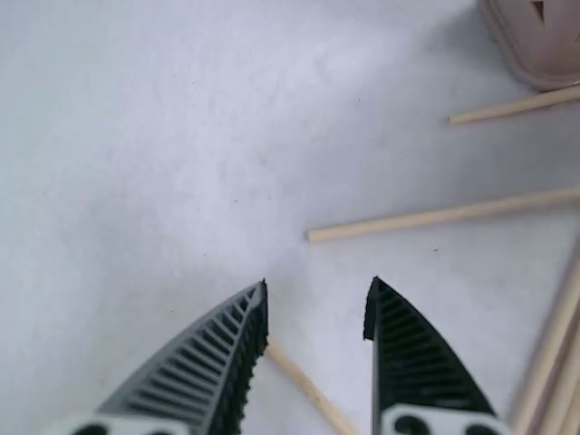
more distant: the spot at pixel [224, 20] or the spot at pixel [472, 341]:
The spot at pixel [224, 20].
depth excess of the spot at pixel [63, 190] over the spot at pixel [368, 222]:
1.3 in.
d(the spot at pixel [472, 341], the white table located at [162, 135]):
6.2 in.
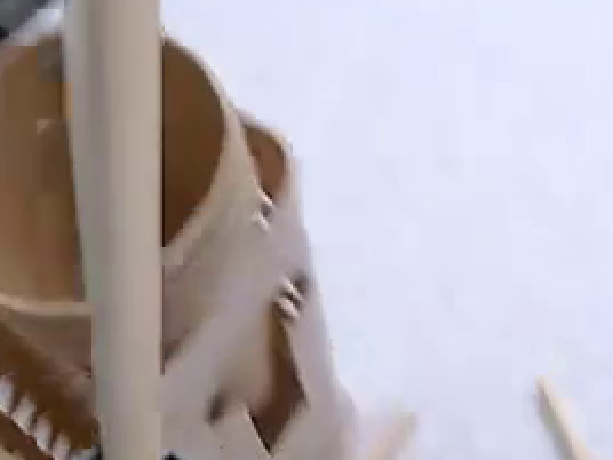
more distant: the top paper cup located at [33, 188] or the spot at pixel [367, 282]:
The spot at pixel [367, 282].
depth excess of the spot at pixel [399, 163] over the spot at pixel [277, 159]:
6.1 in.
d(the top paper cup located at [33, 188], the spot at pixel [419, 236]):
6.8 in.
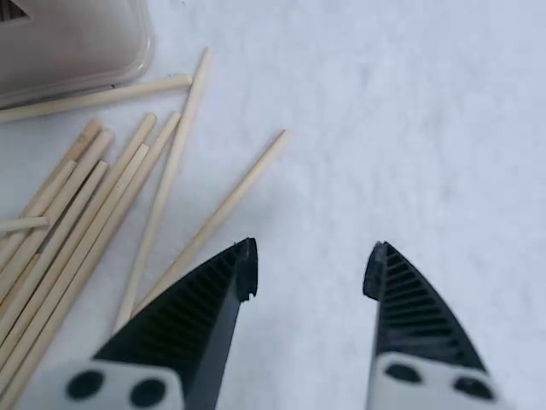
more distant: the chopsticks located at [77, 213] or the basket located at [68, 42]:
The chopsticks.
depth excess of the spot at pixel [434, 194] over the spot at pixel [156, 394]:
5.1 in.
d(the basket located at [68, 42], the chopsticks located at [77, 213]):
3.1 in.
